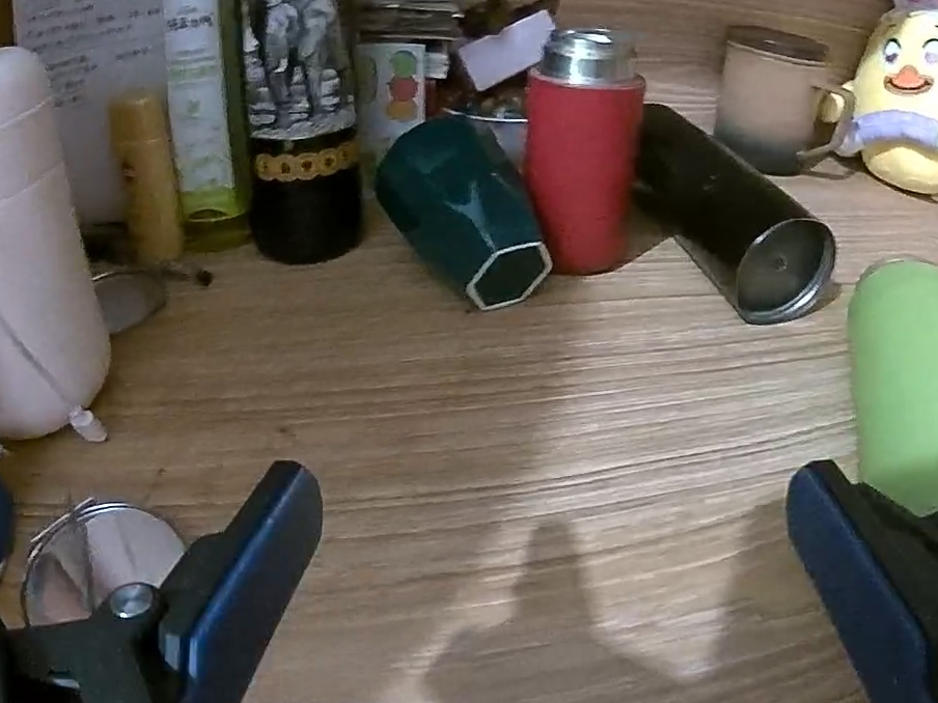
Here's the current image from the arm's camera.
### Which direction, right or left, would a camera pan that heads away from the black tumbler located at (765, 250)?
left

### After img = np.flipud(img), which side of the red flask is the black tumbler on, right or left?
right

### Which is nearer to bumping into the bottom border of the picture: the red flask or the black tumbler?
the black tumbler

